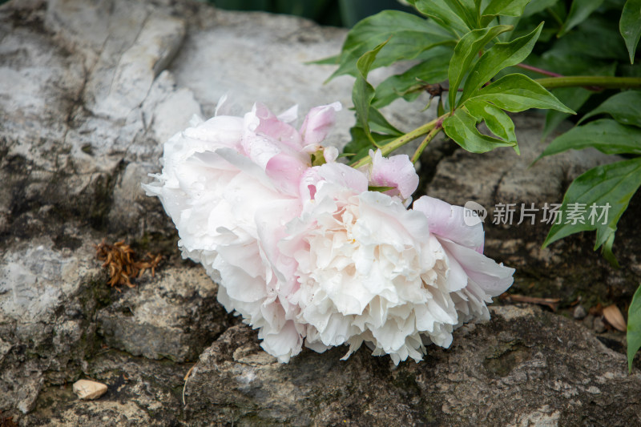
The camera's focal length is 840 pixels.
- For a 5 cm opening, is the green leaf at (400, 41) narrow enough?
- yes
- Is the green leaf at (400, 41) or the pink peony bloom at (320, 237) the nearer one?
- the pink peony bloom
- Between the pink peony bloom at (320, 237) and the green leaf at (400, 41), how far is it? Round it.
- 21 cm
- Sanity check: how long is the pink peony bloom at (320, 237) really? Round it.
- 18 cm
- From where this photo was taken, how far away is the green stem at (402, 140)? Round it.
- 47 cm
